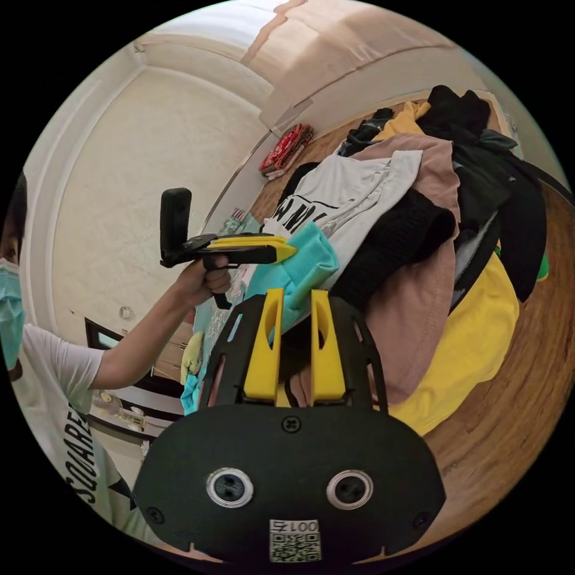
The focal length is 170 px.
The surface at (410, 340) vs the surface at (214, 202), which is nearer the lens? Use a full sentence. Between the surface at (214, 202) and the surface at (410, 340), the nearer to the camera turns out to be the surface at (410, 340).
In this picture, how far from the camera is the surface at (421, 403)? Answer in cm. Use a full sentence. From where the picture was taken, the surface at (421, 403) is about 16.4cm away.
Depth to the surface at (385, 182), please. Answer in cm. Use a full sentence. The distance from the camera to the surface at (385, 182) is 31.9cm.
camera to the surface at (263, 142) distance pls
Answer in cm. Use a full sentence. The camera sees the surface at (263, 142) at a depth of 179.1cm.
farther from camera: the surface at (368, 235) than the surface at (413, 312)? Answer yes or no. Yes
